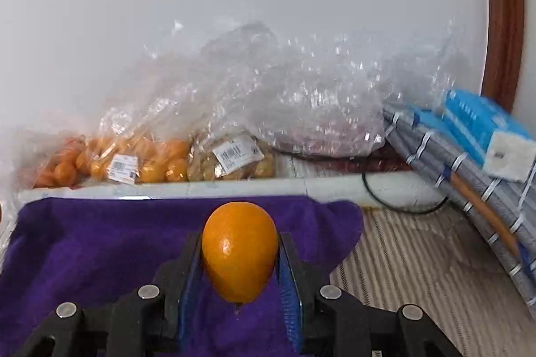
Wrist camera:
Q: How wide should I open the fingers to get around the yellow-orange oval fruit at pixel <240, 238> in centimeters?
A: 2.9 cm.
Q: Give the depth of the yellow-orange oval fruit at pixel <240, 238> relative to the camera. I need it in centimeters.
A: 10.1 cm.
